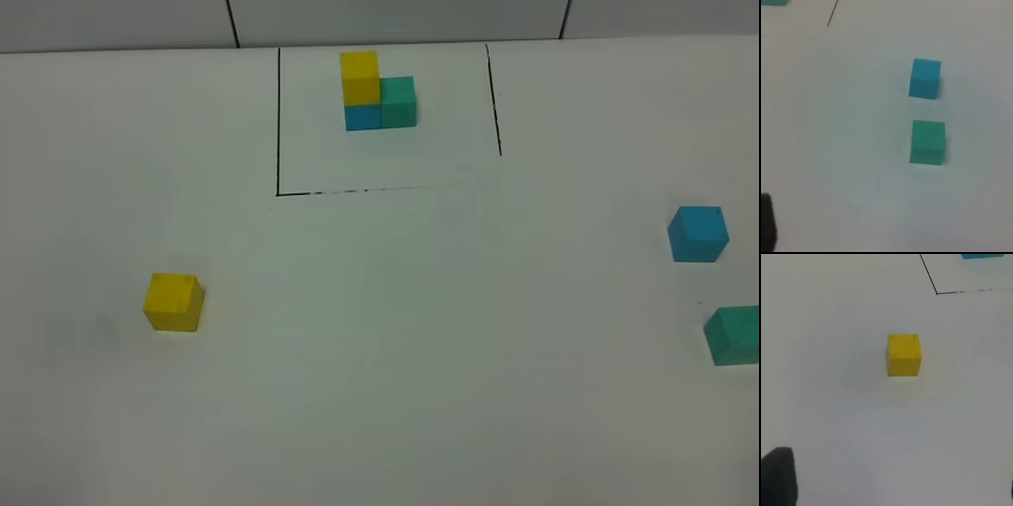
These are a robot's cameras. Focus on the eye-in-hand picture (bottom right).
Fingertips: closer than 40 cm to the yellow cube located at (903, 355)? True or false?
True.
